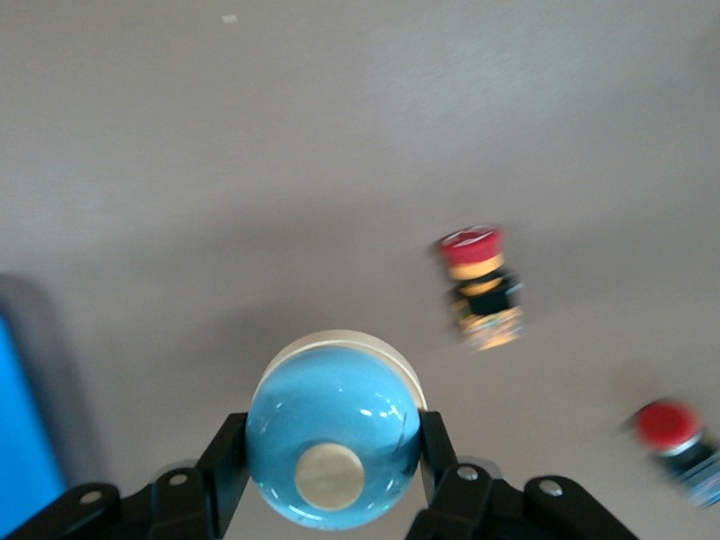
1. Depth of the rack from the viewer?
I can't answer that: there isn't a rack in the photo.
